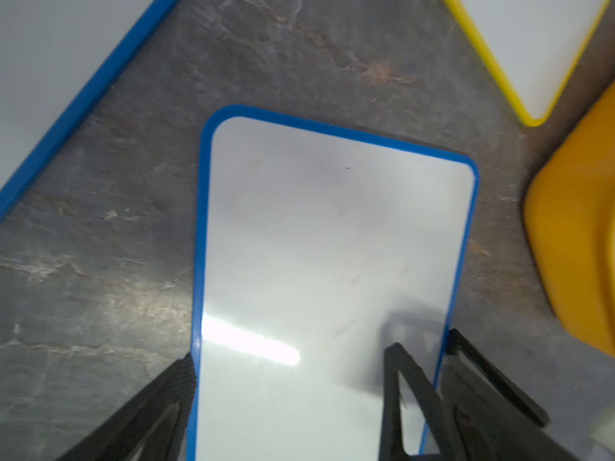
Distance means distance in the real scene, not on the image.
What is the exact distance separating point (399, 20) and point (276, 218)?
14.2 centimetres

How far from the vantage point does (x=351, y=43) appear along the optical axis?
0.511ft

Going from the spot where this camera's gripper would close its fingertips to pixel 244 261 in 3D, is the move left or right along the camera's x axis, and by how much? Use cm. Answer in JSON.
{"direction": "left", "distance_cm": 3.9}

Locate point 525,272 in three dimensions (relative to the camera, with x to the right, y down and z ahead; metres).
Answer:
(0.228, 0.041, 0.269)

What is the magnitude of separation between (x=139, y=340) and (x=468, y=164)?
0.840ft

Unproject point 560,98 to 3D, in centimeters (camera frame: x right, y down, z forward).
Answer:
(23.6, -11.5, 23.7)

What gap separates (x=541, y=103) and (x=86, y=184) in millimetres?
335

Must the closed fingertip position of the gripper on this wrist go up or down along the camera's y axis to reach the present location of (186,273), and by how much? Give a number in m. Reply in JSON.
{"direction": "up", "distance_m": 0.027}

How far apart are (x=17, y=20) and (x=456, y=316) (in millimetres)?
329

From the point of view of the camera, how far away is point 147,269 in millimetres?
139

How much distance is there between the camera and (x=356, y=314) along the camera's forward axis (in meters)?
0.196

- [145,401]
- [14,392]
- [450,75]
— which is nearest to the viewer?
[145,401]

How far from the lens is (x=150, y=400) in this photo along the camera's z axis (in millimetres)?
71

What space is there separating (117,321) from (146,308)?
0.047ft

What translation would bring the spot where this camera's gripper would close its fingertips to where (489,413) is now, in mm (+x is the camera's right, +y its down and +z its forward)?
(49, -2, -25)

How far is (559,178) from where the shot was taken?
0.698 feet

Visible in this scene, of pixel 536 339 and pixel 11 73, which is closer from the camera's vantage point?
pixel 11 73

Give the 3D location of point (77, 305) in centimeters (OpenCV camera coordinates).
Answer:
(-11.5, 3.5, 13.1)

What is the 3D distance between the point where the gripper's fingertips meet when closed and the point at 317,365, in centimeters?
10.6

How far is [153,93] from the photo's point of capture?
0.125 m

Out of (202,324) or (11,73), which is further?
(202,324)

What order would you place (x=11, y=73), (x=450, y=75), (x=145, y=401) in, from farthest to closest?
(x=450, y=75) > (x=11, y=73) > (x=145, y=401)

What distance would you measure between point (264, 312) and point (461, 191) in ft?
0.588

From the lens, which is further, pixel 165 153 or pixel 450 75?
pixel 450 75

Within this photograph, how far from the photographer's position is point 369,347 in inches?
8.17

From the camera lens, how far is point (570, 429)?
39.7cm

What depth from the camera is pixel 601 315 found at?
22.8 cm
